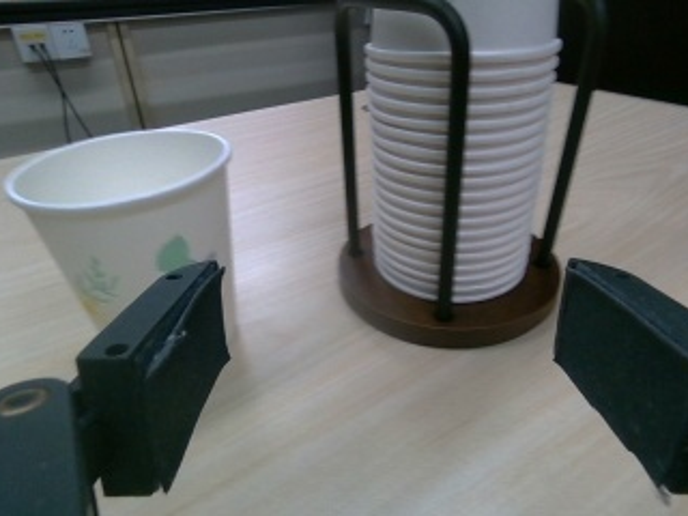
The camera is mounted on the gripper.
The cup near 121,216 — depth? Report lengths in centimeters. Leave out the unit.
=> 13.9
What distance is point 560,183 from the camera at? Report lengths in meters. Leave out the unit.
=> 0.200
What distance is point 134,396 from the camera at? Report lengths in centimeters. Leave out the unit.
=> 6.4
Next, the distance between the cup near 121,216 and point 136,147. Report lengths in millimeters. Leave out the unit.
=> 66
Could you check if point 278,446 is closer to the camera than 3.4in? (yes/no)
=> No.
